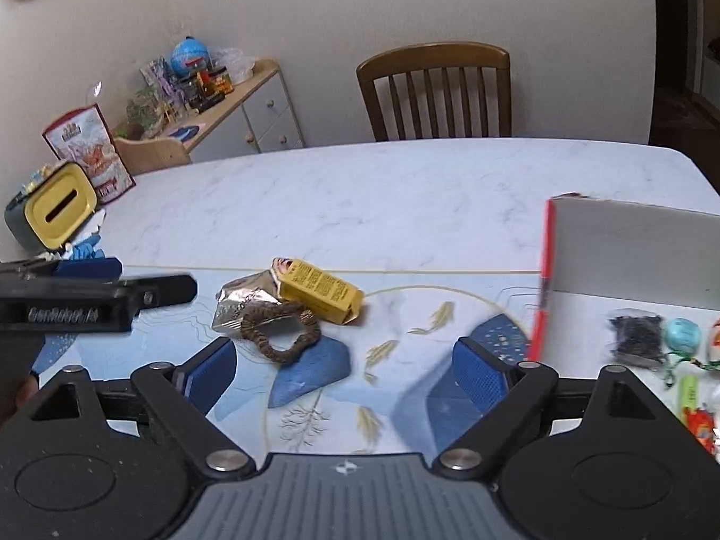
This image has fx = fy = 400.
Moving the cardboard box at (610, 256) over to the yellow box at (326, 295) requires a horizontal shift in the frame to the left.
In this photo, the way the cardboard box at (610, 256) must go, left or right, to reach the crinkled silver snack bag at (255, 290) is left.
